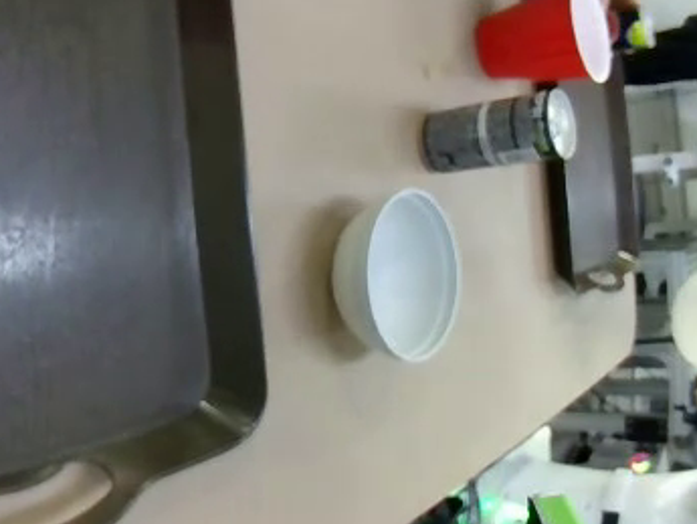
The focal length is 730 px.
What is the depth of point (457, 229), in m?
0.592
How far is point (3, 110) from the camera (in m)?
0.308
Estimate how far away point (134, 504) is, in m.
0.365
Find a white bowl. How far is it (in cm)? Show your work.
Location: (396, 249)
Endpoints: (395, 195), (395, 355)
Size in pixels = 355 − 195 = 160 px
Real size ≈ 10.6 cm
Distance from the camera = focal length × real size ÷ size in pixels = 730 × 10.6 ÷ 160 = 48.4 cm
